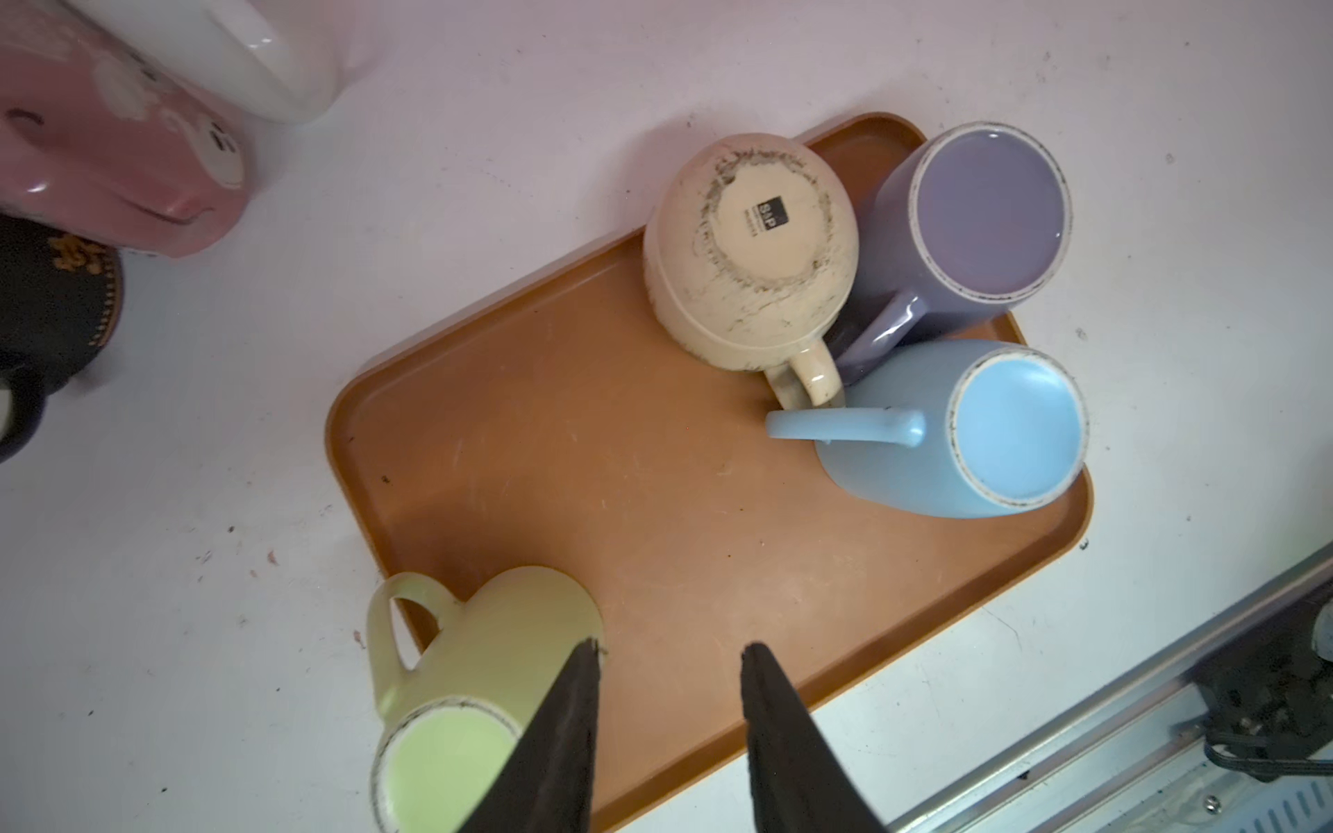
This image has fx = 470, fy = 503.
With the origin at the pink mug at [122, 163] and x increasing to the left in the image, is the base-up cream stoneware mug at [752, 227]'s x coordinate negative or positive?
[a] negative [b] positive
Answer: a
If a reach ended at the pink mug at [122, 163] instead of the lilac ceramic mug at [969, 218], which way must the arm go to fix it, left or right?
[a] right [b] left
Answer: a
If this photo were rotated 90 degrees counterclockwise, would the lilac ceramic mug at [969, 218] be below or above the base-up cream stoneware mug at [752, 227]?
[a] above [b] below
Answer: a
